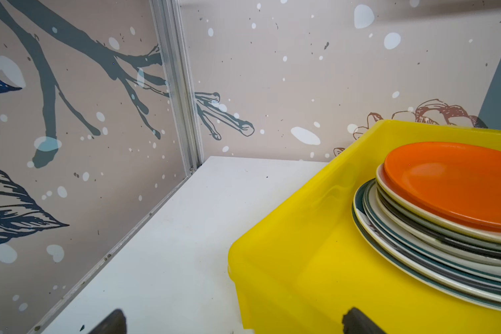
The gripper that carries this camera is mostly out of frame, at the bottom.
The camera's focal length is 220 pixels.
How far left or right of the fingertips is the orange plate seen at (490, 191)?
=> right: 25.9 centimeters
